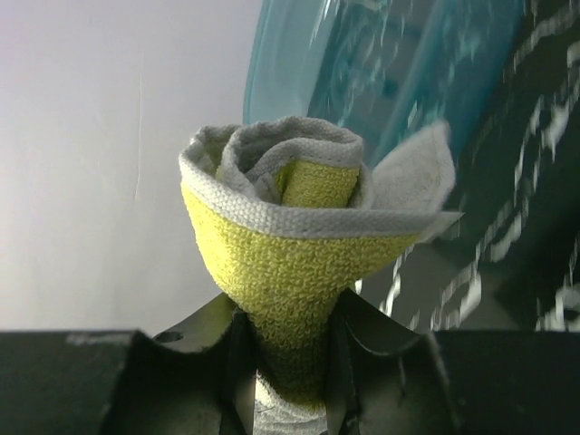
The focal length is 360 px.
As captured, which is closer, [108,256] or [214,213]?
[214,213]

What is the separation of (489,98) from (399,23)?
0.136 metres

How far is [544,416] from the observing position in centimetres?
2.9

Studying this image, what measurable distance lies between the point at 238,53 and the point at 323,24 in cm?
11.4

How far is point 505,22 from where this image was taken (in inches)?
8.01

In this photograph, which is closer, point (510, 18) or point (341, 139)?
point (341, 139)

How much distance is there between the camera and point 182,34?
43.5 cm

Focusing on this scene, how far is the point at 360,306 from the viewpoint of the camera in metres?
0.093

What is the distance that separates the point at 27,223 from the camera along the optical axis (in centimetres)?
51.6

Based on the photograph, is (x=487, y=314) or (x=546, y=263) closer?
(x=546, y=263)

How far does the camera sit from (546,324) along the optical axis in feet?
0.552

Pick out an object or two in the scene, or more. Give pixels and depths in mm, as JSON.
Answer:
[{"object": "roll", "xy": [299, 245], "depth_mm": 80}]

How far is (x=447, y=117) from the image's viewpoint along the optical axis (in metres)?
0.240

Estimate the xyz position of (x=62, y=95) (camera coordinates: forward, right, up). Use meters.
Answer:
(0.439, -0.290, 0.157)

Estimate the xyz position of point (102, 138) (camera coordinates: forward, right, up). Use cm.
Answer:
(47.8, -25.9, 11.3)

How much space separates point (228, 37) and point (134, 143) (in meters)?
0.193

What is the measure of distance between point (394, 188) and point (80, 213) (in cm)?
53.9

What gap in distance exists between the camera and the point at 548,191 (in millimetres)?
173
